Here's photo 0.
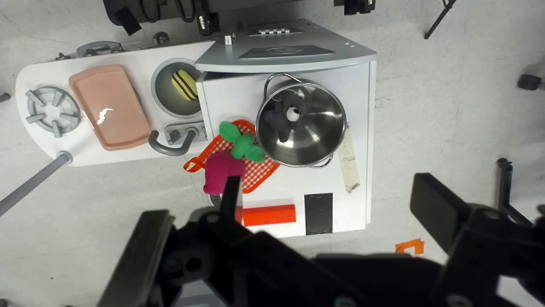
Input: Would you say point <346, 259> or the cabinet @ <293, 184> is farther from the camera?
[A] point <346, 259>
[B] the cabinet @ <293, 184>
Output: [B] the cabinet @ <293, 184>
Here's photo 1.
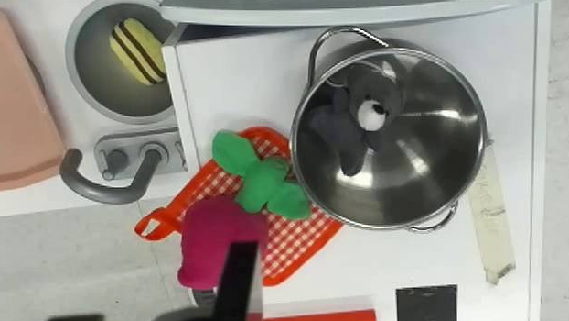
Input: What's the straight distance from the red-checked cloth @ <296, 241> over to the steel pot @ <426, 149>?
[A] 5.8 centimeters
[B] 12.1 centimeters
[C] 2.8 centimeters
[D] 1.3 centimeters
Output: [B] 12.1 centimeters
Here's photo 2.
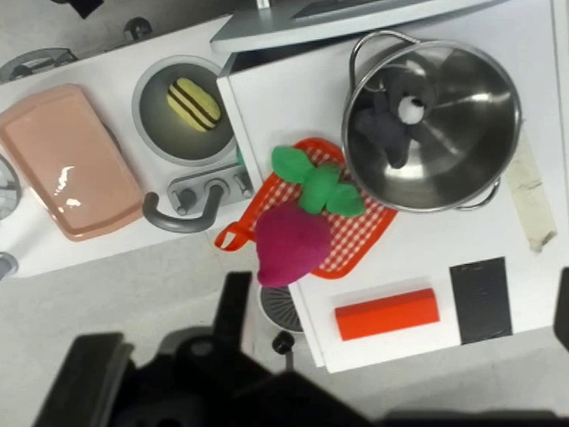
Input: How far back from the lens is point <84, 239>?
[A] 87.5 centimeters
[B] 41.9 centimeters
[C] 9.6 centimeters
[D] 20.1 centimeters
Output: [A] 87.5 centimeters
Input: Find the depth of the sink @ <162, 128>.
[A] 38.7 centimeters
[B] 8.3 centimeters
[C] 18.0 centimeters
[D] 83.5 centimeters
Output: [D] 83.5 centimeters
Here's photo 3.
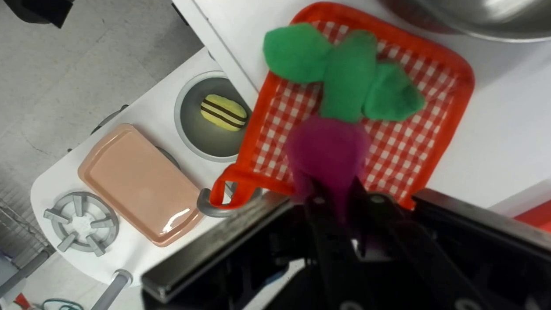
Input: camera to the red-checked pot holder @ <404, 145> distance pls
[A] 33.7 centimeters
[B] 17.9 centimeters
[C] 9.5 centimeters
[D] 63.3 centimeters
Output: [B] 17.9 centimeters
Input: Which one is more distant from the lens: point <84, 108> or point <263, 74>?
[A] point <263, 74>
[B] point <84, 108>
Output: [B] point <84, 108>
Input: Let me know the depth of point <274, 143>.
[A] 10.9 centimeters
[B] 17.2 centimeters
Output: [B] 17.2 centimeters
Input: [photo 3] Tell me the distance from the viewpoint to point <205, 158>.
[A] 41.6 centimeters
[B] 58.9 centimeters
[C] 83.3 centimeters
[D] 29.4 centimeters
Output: [B] 58.9 centimeters
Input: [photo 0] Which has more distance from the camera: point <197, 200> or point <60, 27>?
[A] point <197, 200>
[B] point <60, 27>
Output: [A] point <197, 200>
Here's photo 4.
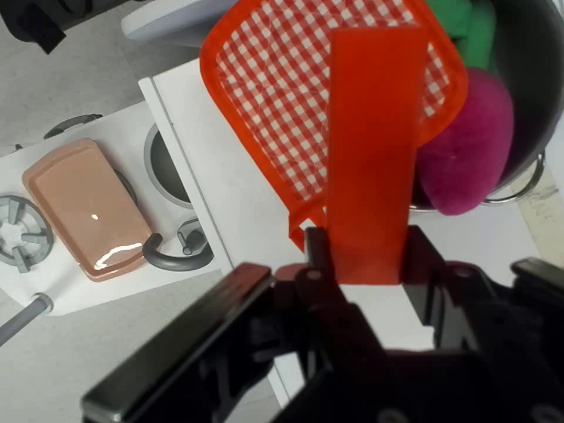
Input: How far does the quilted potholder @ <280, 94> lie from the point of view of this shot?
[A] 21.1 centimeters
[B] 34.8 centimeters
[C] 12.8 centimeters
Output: [A] 21.1 centimeters
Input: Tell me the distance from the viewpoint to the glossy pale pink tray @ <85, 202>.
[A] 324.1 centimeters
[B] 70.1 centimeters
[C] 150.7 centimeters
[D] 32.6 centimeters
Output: [B] 70.1 centimeters
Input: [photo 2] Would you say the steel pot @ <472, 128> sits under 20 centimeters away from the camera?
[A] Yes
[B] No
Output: [B] No
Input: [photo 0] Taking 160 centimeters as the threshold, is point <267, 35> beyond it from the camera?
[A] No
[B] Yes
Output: [A] No
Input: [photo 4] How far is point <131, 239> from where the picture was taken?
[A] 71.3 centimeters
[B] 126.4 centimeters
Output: [A] 71.3 centimeters
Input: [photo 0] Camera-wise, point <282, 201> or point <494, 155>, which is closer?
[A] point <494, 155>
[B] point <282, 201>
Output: [B] point <282, 201>
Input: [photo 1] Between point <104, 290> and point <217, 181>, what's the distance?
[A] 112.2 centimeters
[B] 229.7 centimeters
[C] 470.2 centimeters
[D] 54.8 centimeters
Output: [A] 112.2 centimeters
